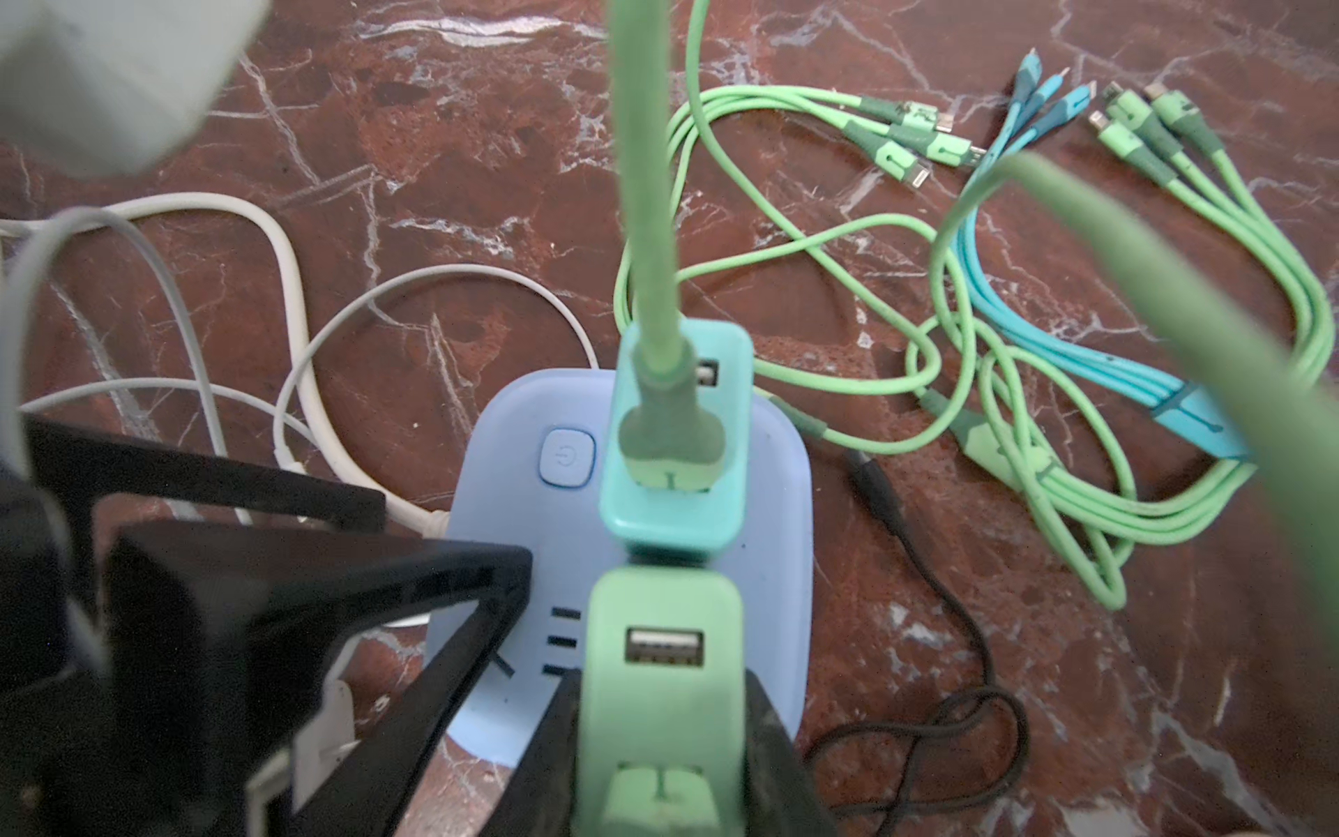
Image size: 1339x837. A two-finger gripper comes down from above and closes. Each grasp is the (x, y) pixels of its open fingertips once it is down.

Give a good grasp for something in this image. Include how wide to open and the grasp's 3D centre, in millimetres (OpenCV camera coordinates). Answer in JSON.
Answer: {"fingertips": [[183, 461], [245, 296]], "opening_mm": 62, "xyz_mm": [-161, -16, 175]}

